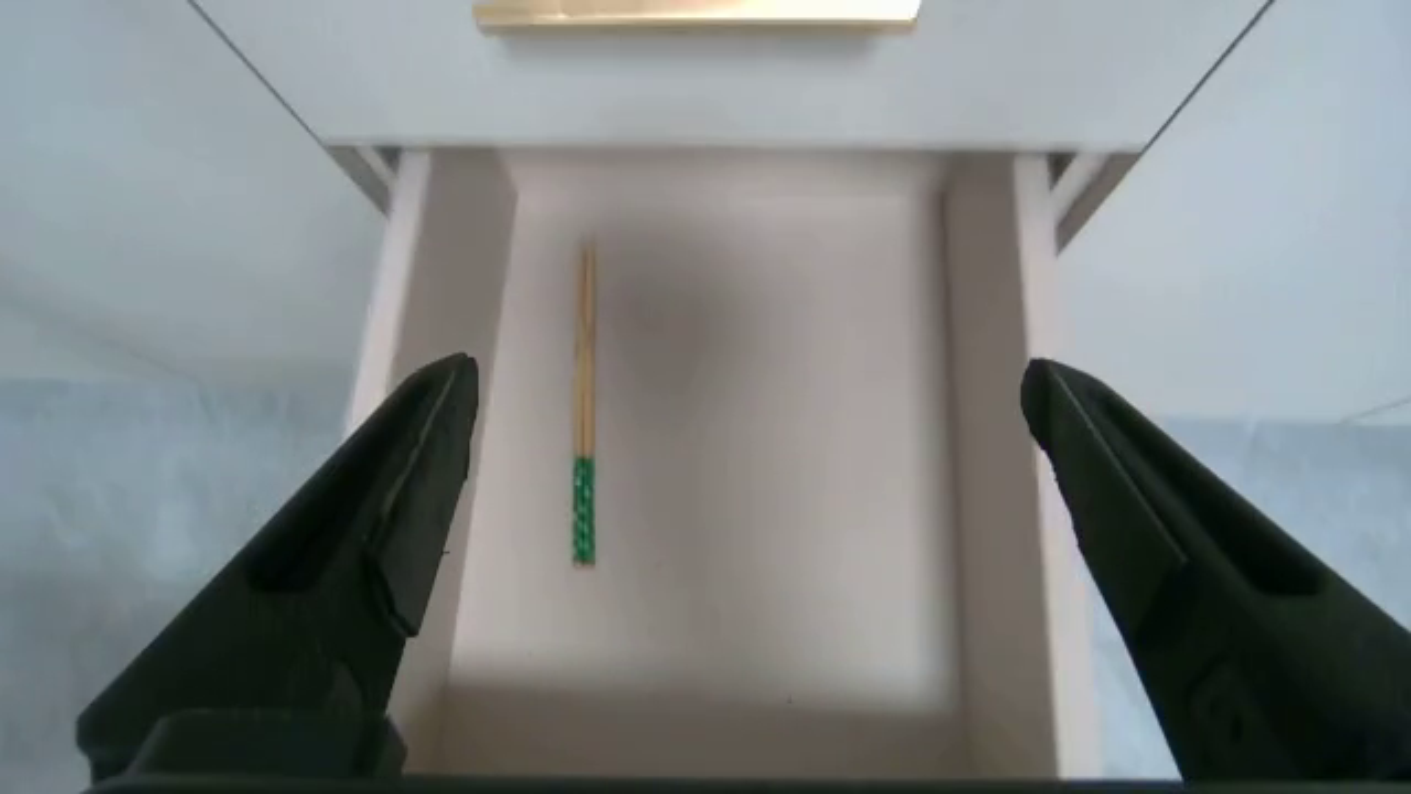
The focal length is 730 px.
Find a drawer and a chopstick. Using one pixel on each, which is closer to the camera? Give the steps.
Drawer: pixel (1041, 76), depth ≈ 31.5 cm
Chopstick: pixel (585, 532), depth ≈ 47.3 cm
Comparison: 31.5 < 47.3
Closer to the camera: drawer
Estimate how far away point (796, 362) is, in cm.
50.0
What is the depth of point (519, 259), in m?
0.526
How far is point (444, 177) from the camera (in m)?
0.428
